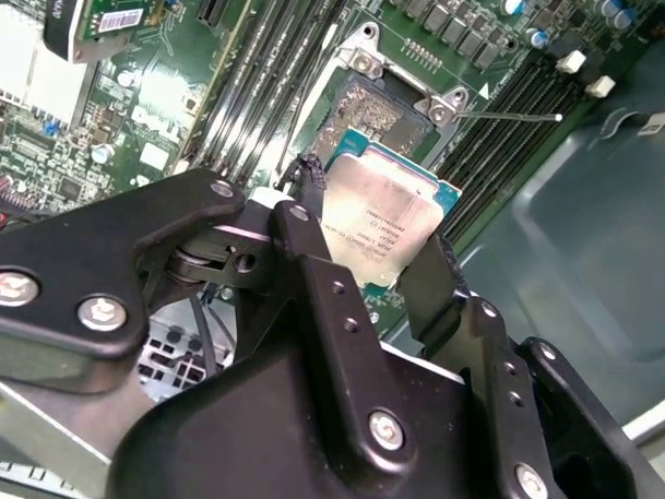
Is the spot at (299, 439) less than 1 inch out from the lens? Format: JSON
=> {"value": false}
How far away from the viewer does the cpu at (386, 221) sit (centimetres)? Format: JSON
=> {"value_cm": 15.1}
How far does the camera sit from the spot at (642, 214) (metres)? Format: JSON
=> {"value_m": 0.172}
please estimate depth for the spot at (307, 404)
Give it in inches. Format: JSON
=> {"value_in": 2.7}
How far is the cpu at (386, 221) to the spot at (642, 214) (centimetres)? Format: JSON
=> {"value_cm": 10.9}
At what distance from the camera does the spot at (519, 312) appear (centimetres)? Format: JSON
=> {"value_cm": 20.6}
